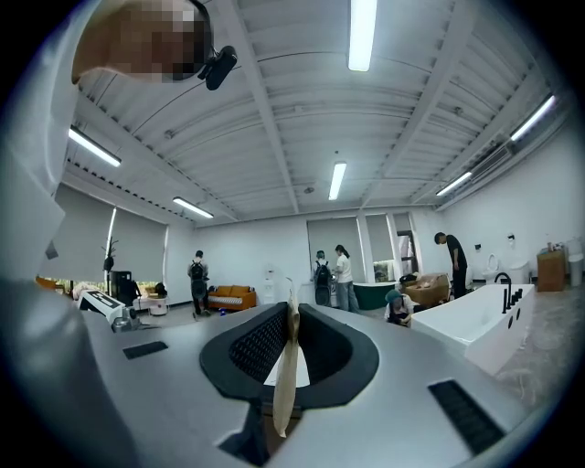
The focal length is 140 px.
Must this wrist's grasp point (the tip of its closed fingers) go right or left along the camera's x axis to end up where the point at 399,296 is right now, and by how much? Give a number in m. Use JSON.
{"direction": "right", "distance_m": 1.379}

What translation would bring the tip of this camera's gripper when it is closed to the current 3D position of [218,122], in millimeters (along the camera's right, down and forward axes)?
(-920, -1456, 1200)

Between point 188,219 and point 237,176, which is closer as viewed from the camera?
point 237,176

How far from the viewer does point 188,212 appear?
3620 millimetres

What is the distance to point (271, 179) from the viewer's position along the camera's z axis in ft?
8.61

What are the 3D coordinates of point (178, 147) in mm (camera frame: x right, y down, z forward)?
(-1711, -1314, 1491)

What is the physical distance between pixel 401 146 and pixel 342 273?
256.4 centimetres

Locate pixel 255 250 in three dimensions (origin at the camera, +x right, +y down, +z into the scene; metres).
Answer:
(-1.131, 0.453, 3.999)

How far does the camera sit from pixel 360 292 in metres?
2.92

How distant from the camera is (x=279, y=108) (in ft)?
4.12

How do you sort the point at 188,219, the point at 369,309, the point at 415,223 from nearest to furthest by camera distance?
the point at 369,309 < the point at 415,223 < the point at 188,219

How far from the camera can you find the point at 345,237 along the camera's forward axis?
3870 mm

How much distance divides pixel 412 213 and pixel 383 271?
81.36 inches

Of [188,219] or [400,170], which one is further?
[188,219]

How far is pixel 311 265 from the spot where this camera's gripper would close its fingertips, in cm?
378.6

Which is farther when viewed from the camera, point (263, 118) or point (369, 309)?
point (369, 309)

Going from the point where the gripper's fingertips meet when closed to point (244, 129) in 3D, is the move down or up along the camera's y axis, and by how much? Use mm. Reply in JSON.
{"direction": "up", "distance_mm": 1434}

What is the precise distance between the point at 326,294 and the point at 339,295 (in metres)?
0.31

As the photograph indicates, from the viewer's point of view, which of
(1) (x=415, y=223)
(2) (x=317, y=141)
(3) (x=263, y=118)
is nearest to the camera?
(3) (x=263, y=118)

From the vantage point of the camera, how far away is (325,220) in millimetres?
4041

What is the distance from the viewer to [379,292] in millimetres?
2807

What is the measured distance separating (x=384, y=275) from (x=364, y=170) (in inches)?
119.56

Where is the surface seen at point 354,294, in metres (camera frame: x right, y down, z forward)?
(1.335, 1.303, 2.765)

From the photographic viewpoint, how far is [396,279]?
3.41 m

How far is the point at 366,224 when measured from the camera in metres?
3.76

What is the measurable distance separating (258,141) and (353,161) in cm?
163.5

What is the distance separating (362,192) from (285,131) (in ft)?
8.28
